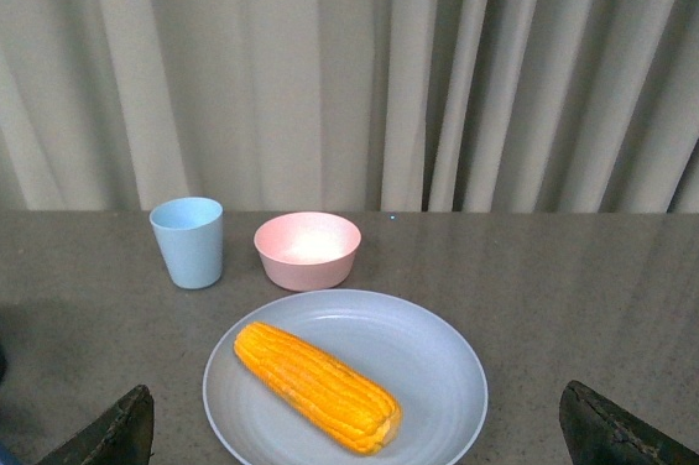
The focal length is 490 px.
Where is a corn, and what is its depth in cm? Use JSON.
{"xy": [329, 392], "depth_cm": 36.2}
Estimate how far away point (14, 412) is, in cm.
40.7
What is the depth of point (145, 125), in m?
0.666
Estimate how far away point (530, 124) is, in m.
0.652
